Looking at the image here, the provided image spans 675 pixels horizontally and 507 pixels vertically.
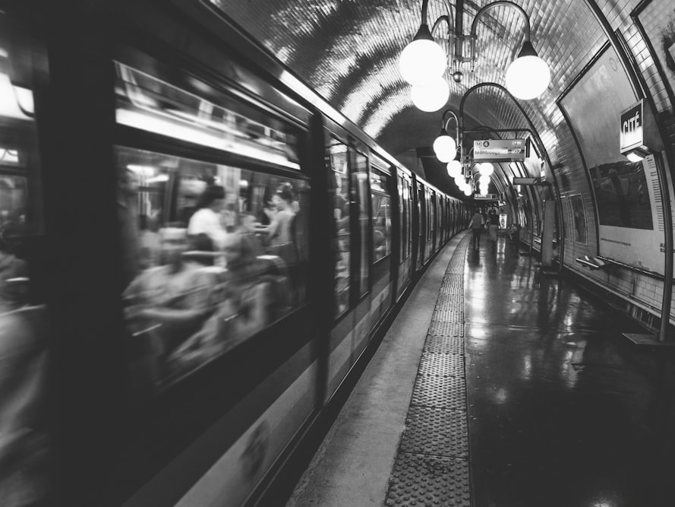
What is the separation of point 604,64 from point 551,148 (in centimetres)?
448

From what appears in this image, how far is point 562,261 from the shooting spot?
10803 millimetres

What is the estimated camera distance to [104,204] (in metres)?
1.25

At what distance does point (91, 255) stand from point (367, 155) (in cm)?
347

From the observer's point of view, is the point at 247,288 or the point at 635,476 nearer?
the point at 247,288

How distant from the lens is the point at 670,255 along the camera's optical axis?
16.4ft

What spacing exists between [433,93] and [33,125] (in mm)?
4321

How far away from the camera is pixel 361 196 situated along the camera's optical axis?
4.03m

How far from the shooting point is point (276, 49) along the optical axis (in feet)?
25.1

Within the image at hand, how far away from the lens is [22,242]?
1082 mm

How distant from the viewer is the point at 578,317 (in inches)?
271

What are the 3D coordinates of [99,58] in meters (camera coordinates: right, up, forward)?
(-0.67, 0.55, 1.24)

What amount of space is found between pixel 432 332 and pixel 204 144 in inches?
183

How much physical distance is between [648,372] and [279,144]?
4423 millimetres

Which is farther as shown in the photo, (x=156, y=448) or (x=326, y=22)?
(x=326, y=22)

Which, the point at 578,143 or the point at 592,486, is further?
the point at 578,143

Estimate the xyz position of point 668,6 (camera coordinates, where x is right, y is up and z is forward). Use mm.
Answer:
(3059, 2281, 4081)

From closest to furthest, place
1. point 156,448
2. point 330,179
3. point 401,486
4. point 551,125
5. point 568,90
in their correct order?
point 156,448 → point 401,486 → point 330,179 → point 568,90 → point 551,125

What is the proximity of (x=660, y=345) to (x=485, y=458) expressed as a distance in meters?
3.71

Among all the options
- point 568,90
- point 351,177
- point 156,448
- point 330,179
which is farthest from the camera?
point 568,90

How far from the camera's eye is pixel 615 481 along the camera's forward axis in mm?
2617

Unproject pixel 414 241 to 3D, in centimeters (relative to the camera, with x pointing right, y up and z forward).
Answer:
(154, 24, 880)

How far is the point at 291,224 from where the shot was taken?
2623 millimetres
